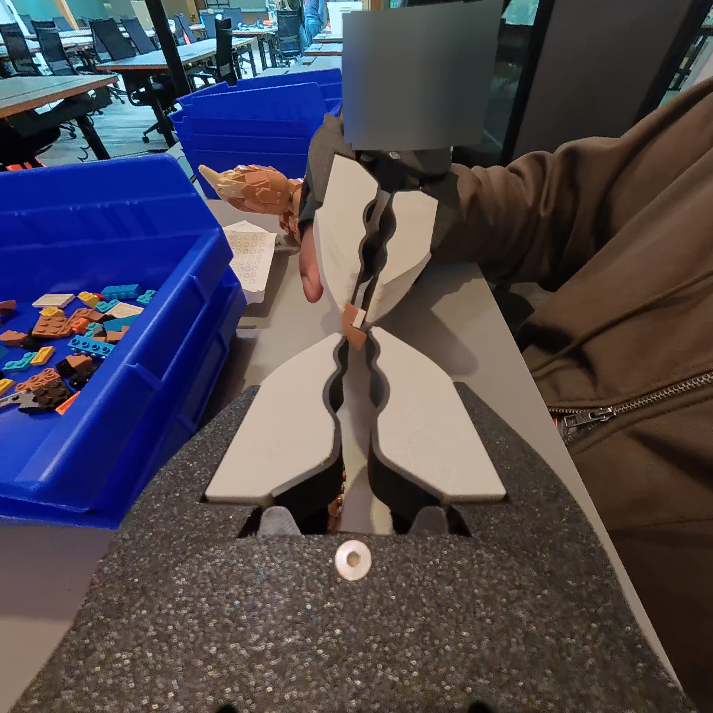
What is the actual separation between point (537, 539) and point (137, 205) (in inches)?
11.73

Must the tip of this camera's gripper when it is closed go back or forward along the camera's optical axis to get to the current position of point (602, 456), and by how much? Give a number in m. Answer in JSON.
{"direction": "forward", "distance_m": 0.078}

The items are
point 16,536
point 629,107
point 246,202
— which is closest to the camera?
point 16,536

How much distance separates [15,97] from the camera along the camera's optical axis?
1618mm

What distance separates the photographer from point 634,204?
290 mm

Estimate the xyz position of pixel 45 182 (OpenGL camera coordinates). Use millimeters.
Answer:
(-224, 125, -215)

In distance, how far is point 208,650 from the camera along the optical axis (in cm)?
4.1

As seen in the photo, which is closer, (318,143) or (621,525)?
(318,143)

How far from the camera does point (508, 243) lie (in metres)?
0.36

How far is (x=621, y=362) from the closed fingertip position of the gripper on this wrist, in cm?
22.6

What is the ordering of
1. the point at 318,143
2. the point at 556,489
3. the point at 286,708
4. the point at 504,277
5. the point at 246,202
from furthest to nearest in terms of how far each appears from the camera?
the point at 504,277 > the point at 246,202 > the point at 318,143 > the point at 556,489 > the point at 286,708

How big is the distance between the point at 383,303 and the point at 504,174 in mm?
310

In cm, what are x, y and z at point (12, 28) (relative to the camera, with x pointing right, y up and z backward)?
(-381.9, 363.8, -332.0)

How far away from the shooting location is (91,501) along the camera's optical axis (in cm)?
12.6

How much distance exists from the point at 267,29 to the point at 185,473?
6.76 meters

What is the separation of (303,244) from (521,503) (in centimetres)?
16.4

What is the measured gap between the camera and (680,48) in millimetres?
493

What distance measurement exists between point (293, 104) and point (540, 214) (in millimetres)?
482

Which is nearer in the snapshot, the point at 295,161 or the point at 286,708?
the point at 286,708

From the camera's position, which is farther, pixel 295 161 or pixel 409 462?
pixel 295 161

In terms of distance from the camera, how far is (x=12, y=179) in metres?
0.21

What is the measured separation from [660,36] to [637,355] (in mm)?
657

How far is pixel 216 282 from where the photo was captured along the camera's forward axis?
22.8 centimetres

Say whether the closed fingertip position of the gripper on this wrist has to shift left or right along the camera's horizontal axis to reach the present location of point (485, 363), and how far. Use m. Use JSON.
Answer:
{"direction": "right", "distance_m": 0.120}

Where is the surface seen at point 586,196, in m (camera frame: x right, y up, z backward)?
(0.247, 0.173, -0.322)

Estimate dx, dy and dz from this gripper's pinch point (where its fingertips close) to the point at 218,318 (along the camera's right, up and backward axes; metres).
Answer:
(-0.113, 0.022, -0.102)

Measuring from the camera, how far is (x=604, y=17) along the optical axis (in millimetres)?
503
